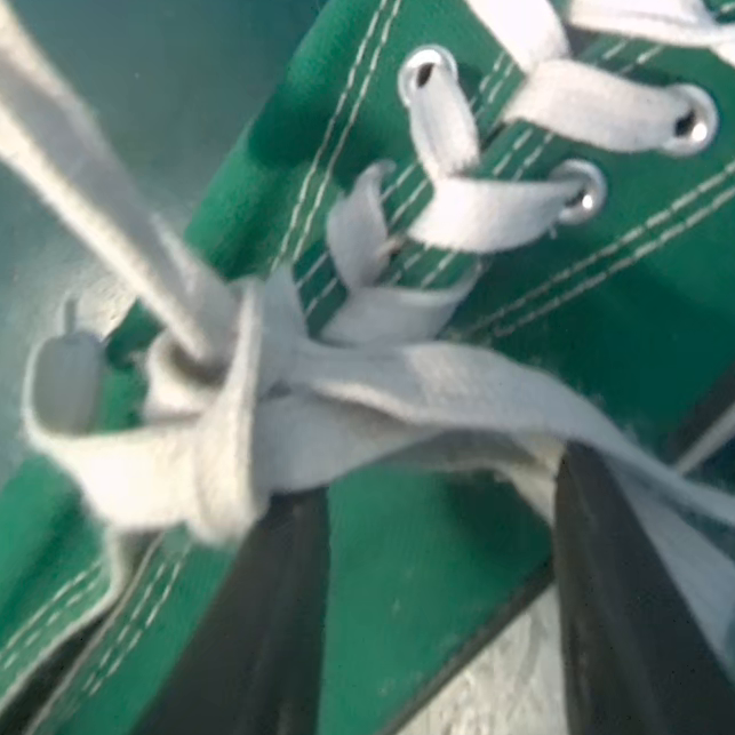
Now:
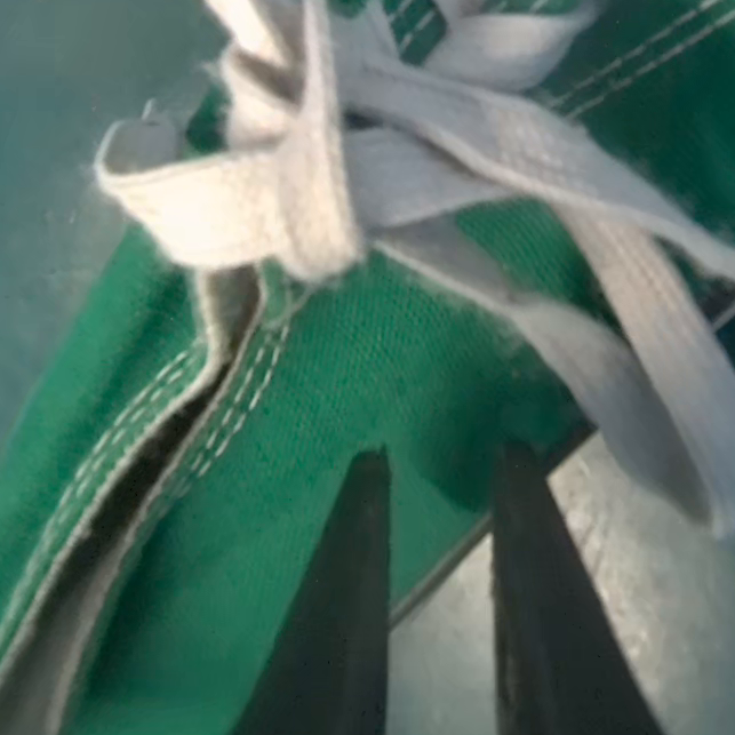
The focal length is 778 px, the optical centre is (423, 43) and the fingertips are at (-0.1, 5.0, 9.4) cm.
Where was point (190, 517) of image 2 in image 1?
out of view
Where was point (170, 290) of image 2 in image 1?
[74, 510]
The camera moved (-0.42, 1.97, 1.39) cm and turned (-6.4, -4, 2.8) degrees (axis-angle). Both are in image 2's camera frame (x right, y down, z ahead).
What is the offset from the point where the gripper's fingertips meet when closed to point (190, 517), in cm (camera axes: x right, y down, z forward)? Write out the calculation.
Same point in image 1: out of view, so can't triangulate
Depth ~ 10.6 cm
Right of the camera ~ -3.2 cm
Down from the camera ~ 6.1 cm
Offset = (right, down, depth) - fingertips = (-3.2, 6.1, 10.6) - (-0.1, 5.0, 9.4) = (-3.1, 1.1, 1.2) cm
Between the fingers? maybe
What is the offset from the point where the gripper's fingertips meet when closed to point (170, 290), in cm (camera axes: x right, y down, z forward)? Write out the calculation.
Same point in image 1: (74, 510)
Lens distortion: small, but non-square pixels can throw off triangulation
Depth ~ 10.1 cm
Right of the camera ~ -3.3 cm
Down from the camera ~ 3.0 cm
Offset = (right, down, depth) - fingertips = (-3.3, 3.0, 10.1) - (-0.1, 5.0, 9.4) = (-3.2, -2.0, 0.7) cm
Between the fingers? no
